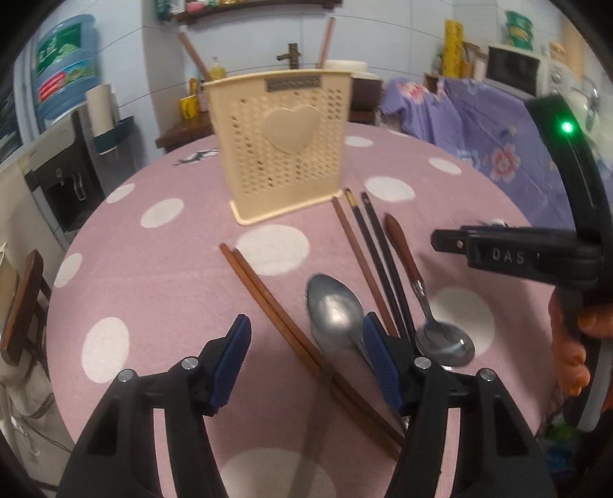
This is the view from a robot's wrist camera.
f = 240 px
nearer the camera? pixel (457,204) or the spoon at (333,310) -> The spoon at (333,310)
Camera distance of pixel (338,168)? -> 25.5 cm
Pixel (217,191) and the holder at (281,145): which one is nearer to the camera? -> The holder at (281,145)
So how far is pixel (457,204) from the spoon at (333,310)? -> 25.7 cm
